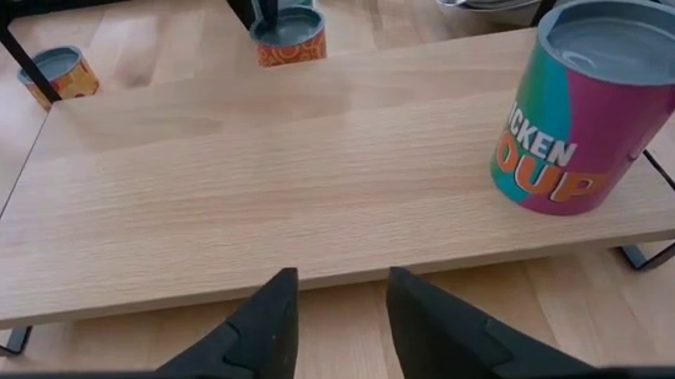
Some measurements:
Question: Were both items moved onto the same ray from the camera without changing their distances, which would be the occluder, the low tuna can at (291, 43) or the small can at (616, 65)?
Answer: the small can

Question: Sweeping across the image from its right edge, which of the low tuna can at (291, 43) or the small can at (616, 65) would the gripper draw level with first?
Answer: the small can

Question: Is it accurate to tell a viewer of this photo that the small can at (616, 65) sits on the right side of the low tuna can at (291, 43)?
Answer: yes

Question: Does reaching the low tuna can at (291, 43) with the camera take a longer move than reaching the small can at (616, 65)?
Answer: yes

